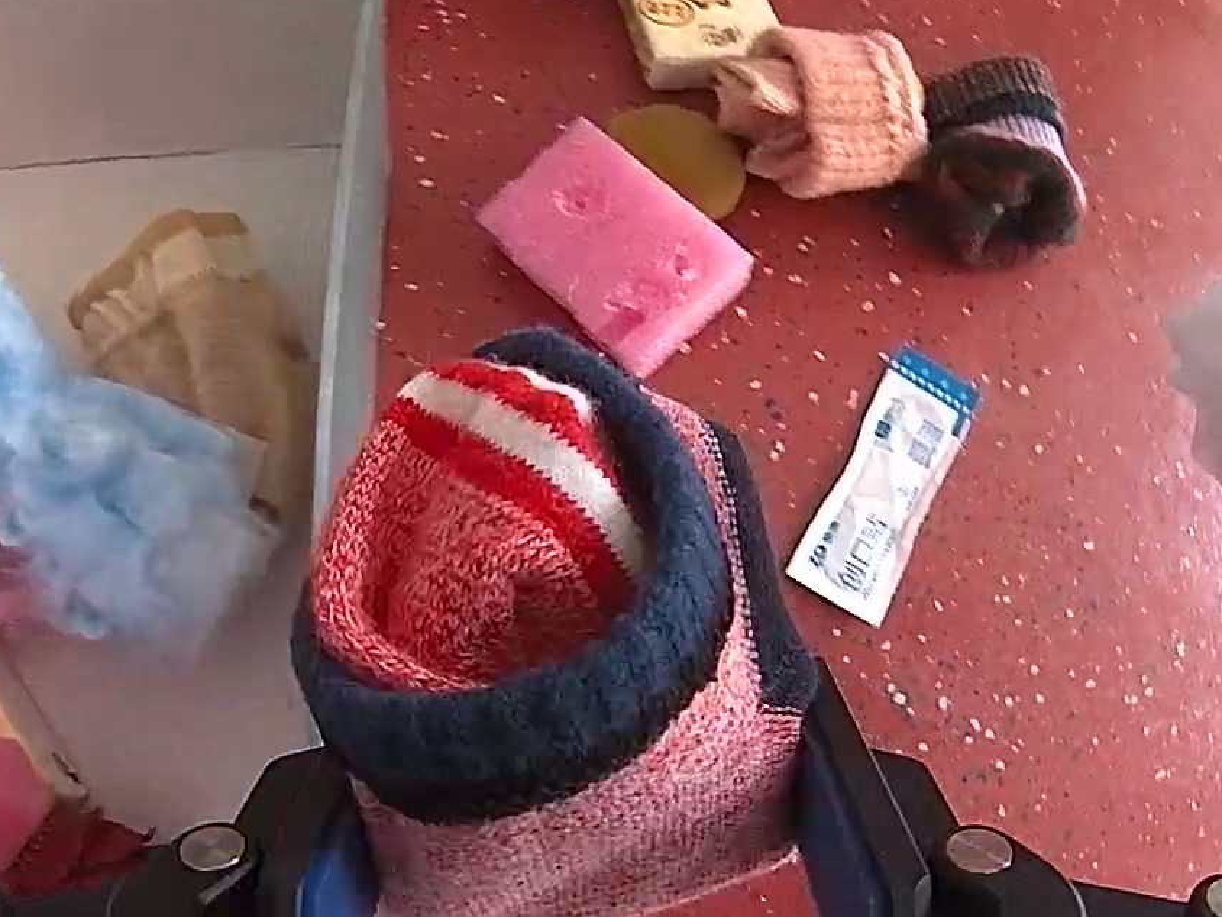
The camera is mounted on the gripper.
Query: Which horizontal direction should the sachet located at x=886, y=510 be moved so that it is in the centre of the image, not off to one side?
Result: left
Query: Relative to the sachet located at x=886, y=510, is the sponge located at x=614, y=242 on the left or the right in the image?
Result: left
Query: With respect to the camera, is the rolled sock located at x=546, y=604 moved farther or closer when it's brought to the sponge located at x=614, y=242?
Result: farther
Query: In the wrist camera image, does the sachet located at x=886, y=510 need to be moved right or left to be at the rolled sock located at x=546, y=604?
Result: left
